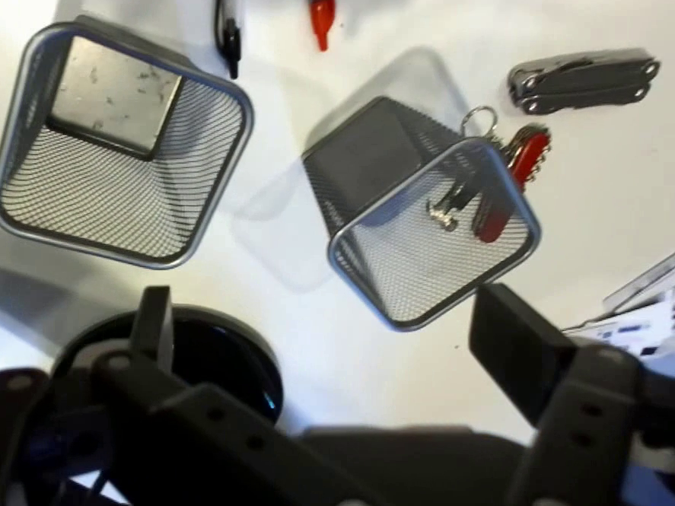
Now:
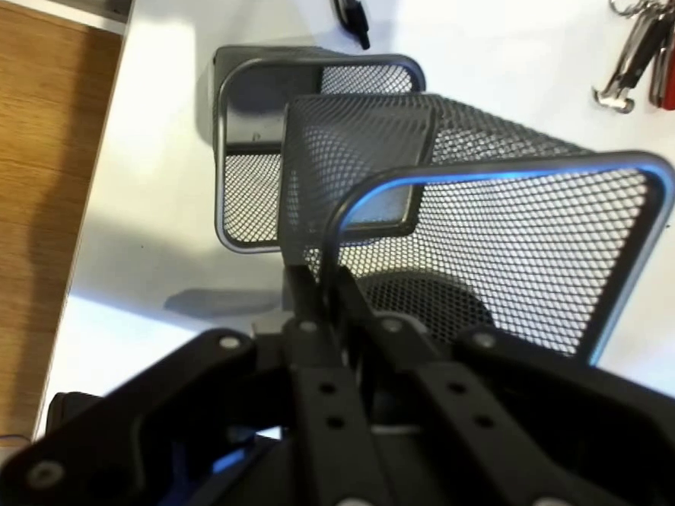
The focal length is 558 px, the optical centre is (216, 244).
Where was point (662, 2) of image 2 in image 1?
[503, 143]
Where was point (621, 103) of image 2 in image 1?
[447, 220]
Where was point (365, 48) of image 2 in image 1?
[232, 76]
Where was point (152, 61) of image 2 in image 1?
out of view
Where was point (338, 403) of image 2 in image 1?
on the gripper
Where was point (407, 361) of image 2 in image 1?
on the gripper
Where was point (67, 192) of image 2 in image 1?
out of view
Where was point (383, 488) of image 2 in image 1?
on the gripper
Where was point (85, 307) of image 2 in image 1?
out of view
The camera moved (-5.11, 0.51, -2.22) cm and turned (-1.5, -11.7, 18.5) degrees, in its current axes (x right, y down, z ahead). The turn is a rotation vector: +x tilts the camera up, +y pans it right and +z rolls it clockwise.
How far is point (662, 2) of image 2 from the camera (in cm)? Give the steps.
In image 1: (503, 143)
Lens distortion: small
With the camera's turn undone = (503, 143) rotated by (1.5, 11.7, -18.5) degrees = (608, -5)
Disparity in x = 608 - 662 = -54 px
Pixels from centre = 608 - 216 = 392 px
Depth = (focal length * move right - pixels from centre * move ahead) / disparity = (558 * (-5.11) - 392 * (-2.22)) / (-54) = (-2851.38 - (-870.24)) / (-54) = -1981.14 / (-54) = 36.7 cm
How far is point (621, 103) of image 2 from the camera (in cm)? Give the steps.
In image 1: (447, 220)
Lens distortion: small
With the camera's turn undone = (447, 220) rotated by (1.5, 11.7, -18.5) degrees = (569, 102)
Disparity in x = 569 - 621 = -52 px
Pixels from centre = 569 - 216 = 353 px
Depth = (focal length * move right - pixels from centre * move ahead) / disparity = (558 * (-5.11) - 353 * (-2.22)) / (-52) = (-2851.38 - (-783.66)) / (-52) = -2067.72 / (-52) = 39.8 cm
